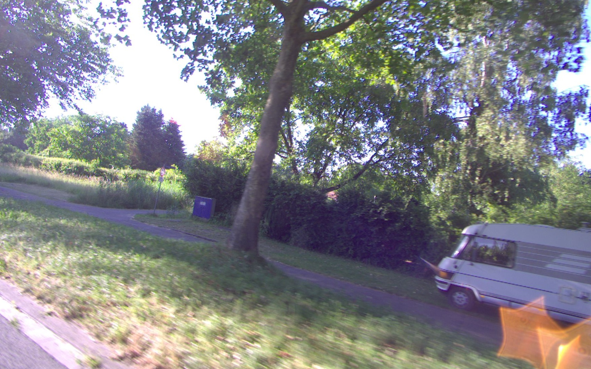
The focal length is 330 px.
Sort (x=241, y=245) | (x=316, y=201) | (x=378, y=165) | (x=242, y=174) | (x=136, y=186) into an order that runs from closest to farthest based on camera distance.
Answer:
(x=241, y=245), (x=316, y=201), (x=242, y=174), (x=378, y=165), (x=136, y=186)

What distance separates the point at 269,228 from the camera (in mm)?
17449

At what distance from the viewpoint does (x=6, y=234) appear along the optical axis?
5.82 metres

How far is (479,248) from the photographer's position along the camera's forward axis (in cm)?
905

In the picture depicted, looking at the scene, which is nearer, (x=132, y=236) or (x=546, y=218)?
(x=132, y=236)

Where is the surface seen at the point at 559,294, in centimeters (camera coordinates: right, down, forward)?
(658, 263, 799)

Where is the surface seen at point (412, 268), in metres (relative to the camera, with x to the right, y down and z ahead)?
(5.11, 3.55, 14.16)

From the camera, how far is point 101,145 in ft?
155

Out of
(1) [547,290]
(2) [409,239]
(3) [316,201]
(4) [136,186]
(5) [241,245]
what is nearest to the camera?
(5) [241,245]

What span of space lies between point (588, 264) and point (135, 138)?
7197 centimetres

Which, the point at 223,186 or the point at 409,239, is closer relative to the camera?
the point at 409,239

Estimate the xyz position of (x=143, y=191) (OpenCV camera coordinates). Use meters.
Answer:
(-11.83, 0.57, 26.12)

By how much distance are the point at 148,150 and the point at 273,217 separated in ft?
188

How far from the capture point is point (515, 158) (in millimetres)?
11818

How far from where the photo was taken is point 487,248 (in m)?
8.92

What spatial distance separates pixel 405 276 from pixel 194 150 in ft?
49.7

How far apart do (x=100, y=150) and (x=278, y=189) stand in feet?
128

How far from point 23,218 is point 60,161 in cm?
4266

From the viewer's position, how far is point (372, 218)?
14.4 meters

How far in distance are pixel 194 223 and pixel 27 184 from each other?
26.0 meters

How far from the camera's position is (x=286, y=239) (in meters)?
17.7

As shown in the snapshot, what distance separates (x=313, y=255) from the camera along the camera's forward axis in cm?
1491

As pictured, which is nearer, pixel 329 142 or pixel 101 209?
pixel 329 142
